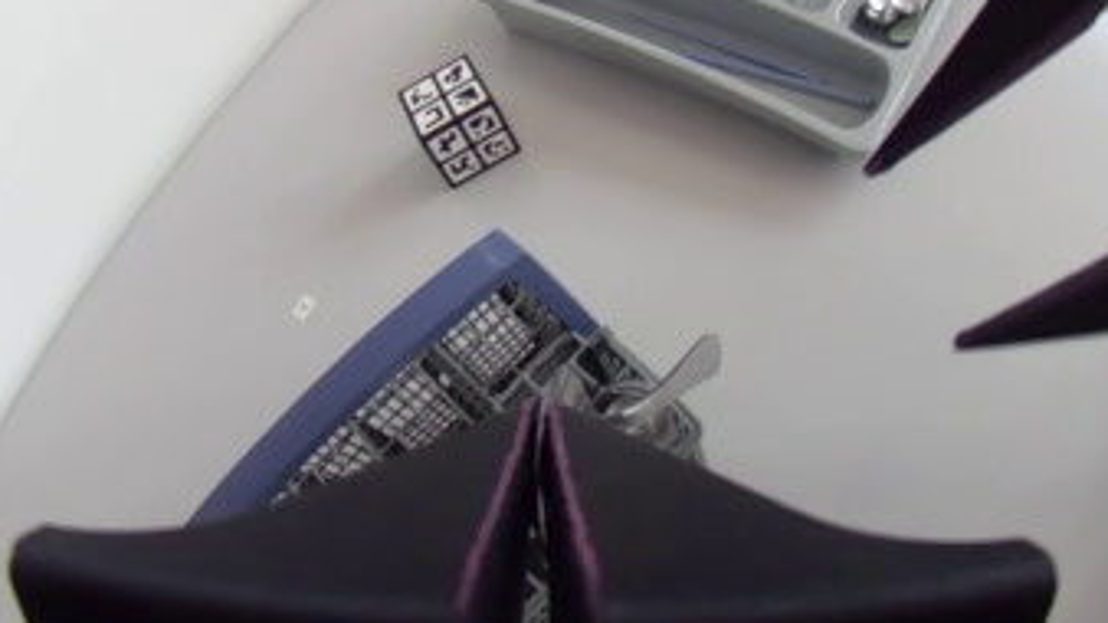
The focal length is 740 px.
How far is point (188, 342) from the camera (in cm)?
56.5
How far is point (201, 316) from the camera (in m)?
0.574
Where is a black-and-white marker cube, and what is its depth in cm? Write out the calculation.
Location: (457, 119)
Edge pixels: (432, 75), (484, 170)
Size in the image = √((484 - 432)² + (170 - 75)²) = 108 px
Real size ≈ 8.0 cm
Depth = focal length × real size / size in the image = 740 × 8.0 / 108 = 54.8 cm
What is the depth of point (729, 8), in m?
0.526
